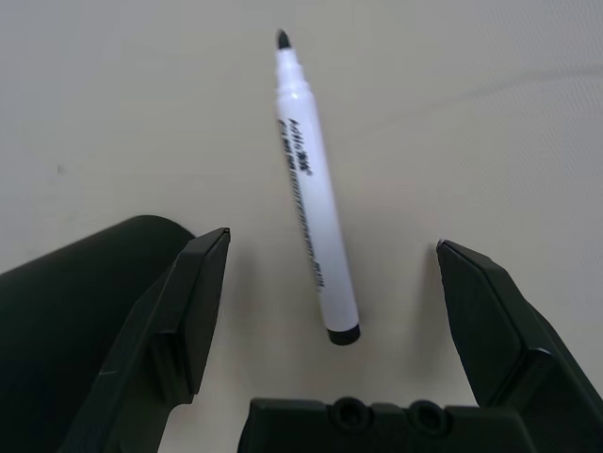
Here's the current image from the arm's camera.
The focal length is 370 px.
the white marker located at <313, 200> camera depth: 134 millimetres.
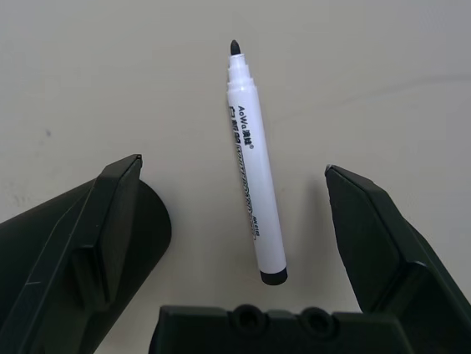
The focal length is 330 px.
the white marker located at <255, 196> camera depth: 157 millimetres.
